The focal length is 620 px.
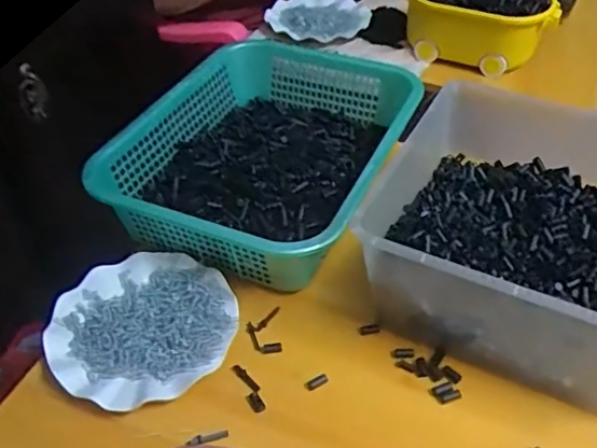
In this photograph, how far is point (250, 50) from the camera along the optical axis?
2.795ft

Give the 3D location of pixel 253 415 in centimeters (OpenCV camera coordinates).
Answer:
(-4.1, 17.4, 55.8)

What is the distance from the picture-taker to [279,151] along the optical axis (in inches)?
29.85

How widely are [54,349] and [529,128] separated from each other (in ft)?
1.88

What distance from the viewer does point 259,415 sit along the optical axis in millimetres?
558

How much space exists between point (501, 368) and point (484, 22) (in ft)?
1.81

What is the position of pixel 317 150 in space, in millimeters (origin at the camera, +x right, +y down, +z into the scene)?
(24, -93, 775)

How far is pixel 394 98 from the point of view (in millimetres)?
820

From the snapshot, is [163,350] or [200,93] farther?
[200,93]

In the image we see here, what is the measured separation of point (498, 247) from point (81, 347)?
42.6cm

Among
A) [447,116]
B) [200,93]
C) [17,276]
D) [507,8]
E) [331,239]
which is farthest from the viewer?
[17,276]

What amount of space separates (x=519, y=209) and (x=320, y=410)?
0.31 m

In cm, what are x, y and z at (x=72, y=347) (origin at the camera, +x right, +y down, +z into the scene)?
(-21.7, 11.8, 59.0)

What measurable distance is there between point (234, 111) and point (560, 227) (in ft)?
1.50

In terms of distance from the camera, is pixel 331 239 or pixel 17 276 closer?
pixel 331 239

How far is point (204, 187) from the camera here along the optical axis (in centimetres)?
70.5

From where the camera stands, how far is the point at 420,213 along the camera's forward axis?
64.0cm

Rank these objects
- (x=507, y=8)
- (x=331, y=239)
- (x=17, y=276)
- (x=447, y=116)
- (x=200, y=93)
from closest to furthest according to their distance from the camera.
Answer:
1. (x=331, y=239)
2. (x=447, y=116)
3. (x=200, y=93)
4. (x=507, y=8)
5. (x=17, y=276)

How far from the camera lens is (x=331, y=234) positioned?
22.77 inches

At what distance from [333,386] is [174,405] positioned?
147 mm

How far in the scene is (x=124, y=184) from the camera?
708mm

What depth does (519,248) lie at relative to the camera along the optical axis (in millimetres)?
642

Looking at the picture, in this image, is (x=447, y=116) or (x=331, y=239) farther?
(x=447, y=116)
